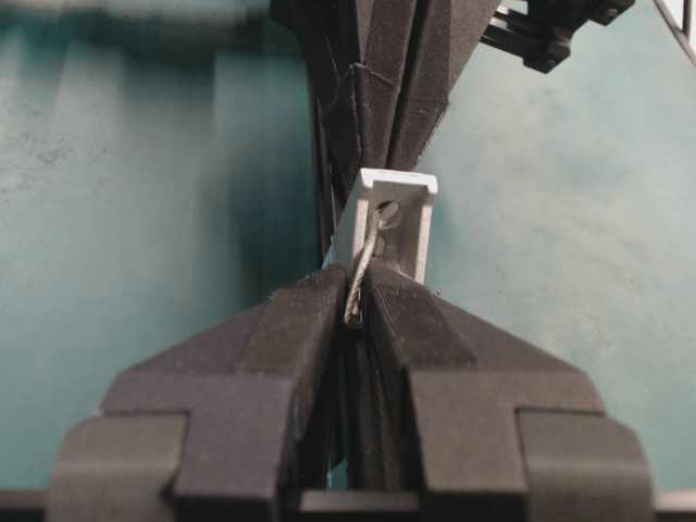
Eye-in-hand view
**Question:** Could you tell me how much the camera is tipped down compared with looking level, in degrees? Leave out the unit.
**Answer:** 51

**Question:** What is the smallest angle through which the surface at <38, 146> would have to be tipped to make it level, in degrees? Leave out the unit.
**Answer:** 0

